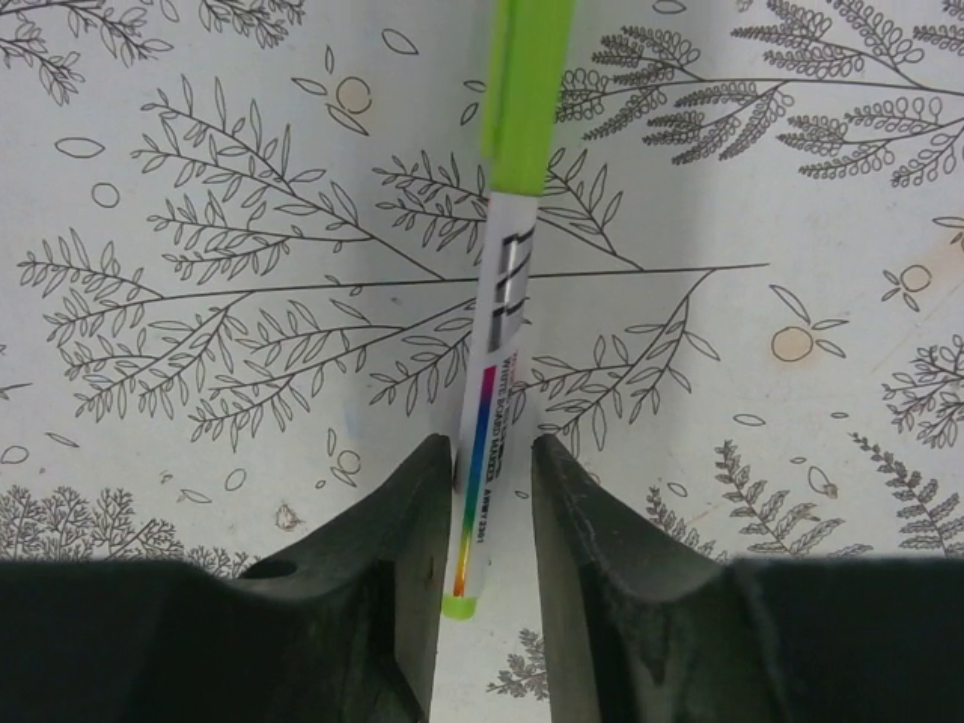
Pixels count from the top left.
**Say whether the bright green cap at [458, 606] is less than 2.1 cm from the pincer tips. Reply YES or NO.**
NO

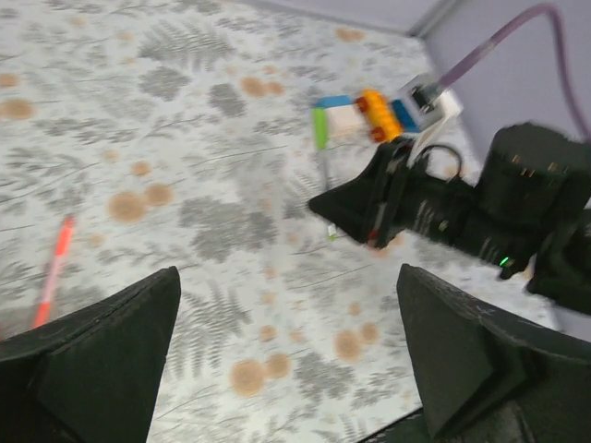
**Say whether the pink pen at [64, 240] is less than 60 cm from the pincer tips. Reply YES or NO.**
YES

